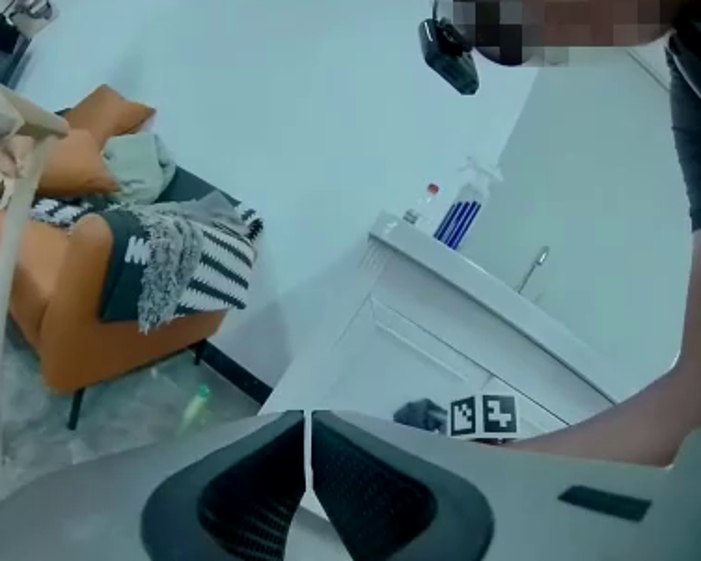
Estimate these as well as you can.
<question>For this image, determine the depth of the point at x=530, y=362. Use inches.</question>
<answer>Roughly 20 in.</answer>
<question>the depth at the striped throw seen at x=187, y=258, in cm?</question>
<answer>Looks like 53 cm.</answer>
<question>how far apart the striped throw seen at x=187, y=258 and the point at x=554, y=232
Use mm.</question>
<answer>It comes to 1371 mm.</answer>
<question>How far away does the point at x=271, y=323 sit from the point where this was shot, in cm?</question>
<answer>Its depth is about 103 cm.</answer>
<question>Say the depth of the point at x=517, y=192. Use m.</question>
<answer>1.11 m or so.</answer>
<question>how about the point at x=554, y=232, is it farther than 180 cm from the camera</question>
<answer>Nope</answer>
